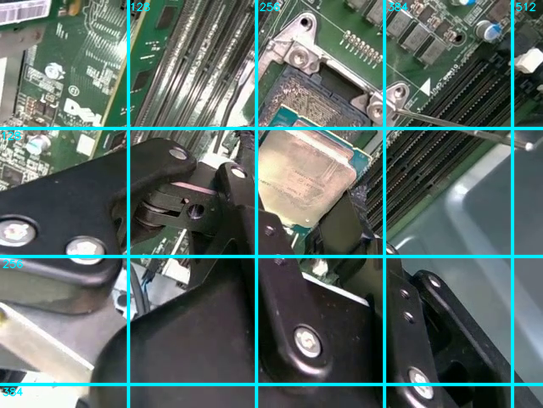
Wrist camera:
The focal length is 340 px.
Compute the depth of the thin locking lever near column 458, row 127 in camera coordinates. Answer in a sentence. The camera sees the thin locking lever near column 458, row 127 at a depth of 12.5 cm.
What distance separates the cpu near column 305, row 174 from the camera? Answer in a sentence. The z-distance from the camera to the cpu near column 305, row 174 is 14.4 cm.
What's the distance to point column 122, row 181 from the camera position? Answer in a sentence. The picture puts point column 122, row 181 at a depth of 8.1 cm.
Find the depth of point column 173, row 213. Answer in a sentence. The distance between the lens and point column 173, row 213 is 10.4 cm.
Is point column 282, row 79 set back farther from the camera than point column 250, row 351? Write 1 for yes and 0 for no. 1
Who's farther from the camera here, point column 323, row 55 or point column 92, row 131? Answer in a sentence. In this photo, of point column 323, row 55 and point column 92, row 131, the more distant one is point column 92, row 131.
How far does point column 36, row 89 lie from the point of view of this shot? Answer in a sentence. Along the camera's viewing axis, point column 36, row 89 is 17.0 cm out.
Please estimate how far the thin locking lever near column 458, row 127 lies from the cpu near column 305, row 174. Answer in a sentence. Measured in 3D, the distance from the thin locking lever near column 458, row 127 to the cpu near column 305, row 174 is 6.1 cm.
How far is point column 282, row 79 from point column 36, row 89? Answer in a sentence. A string stretched from point column 282, row 79 to point column 36, row 89 would measure 12.5 cm.
